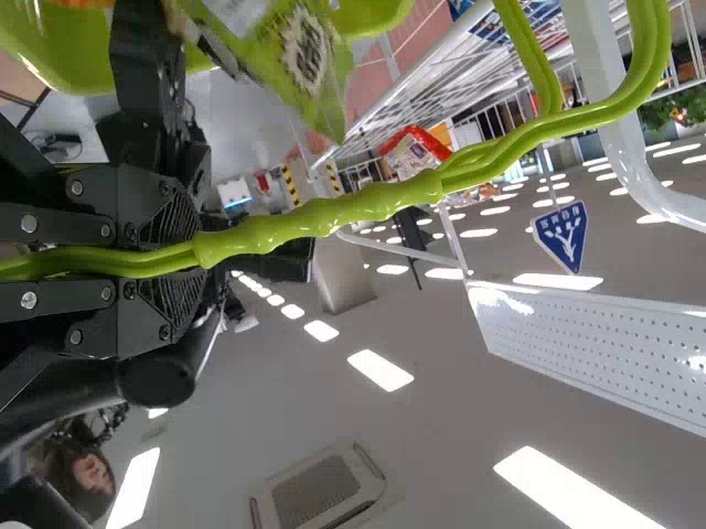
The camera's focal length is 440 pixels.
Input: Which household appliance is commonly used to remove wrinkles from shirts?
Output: A clothes iron
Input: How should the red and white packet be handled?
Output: It should be grasped gently so that the packaging and its contents are not crushed.
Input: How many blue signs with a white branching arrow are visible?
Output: There is one such sign.
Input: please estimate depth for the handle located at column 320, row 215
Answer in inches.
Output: 6.0 inches.
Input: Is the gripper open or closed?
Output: Closed around a green bar
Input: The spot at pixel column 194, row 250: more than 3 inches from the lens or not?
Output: Yes.
